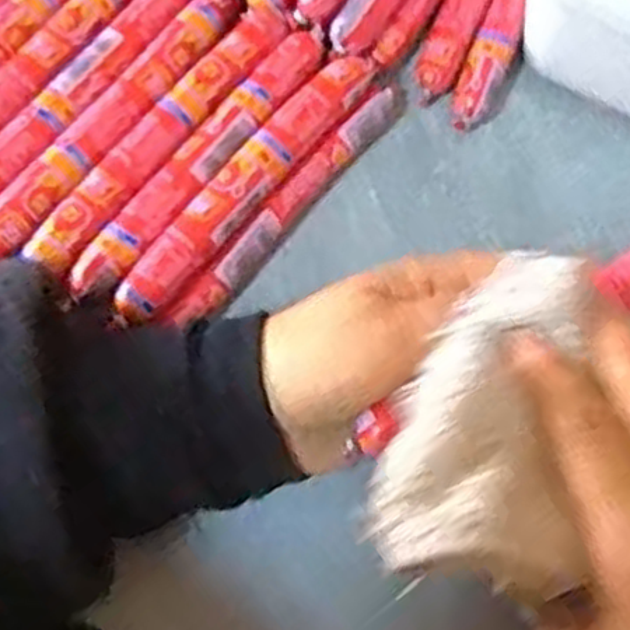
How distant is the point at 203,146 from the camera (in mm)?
408

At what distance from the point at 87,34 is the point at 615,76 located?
0.229m

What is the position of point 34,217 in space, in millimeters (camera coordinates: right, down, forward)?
(-110, -39, 399)

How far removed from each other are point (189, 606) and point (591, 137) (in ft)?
0.893

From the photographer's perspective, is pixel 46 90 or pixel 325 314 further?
pixel 46 90

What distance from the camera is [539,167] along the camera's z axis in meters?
0.442

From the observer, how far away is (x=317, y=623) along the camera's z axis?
382 millimetres

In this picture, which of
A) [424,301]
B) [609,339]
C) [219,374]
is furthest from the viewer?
[219,374]

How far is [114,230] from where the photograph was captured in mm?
395

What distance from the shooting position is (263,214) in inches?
16.35

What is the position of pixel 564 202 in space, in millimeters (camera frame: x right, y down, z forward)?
(116, -52, 436)

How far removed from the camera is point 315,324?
332 millimetres

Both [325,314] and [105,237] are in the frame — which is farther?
[105,237]

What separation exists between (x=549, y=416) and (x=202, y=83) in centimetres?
22.6

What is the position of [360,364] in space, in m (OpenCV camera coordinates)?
(0.016, 0.016, 0.322)

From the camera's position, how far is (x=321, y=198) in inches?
17.10

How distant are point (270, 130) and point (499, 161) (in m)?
0.109

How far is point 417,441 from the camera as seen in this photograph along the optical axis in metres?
0.271

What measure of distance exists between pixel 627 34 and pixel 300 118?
139 mm

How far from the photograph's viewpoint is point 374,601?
15.10 inches

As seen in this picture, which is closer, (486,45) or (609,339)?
(609,339)

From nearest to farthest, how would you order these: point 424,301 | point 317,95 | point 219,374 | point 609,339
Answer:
point 609,339
point 424,301
point 219,374
point 317,95

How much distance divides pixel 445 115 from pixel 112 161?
0.151 metres
